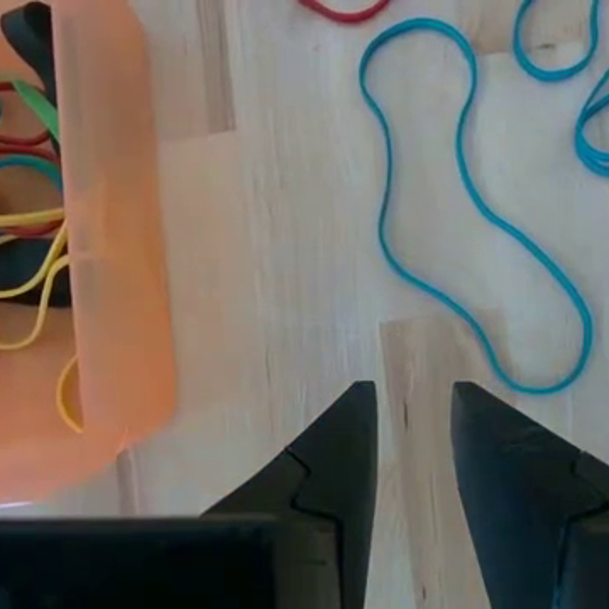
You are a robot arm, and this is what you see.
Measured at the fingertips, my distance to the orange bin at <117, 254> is eleven centimetres.
